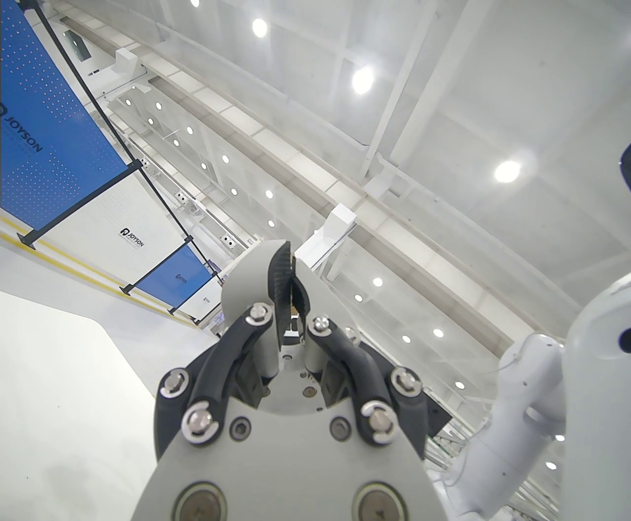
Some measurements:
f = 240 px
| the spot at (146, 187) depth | 231 centimetres |
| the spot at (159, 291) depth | 361 centimetres |
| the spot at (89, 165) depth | 178 centimetres |
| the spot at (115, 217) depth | 227 centimetres |
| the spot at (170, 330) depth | 332 centimetres |
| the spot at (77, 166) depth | 171 centimetres |
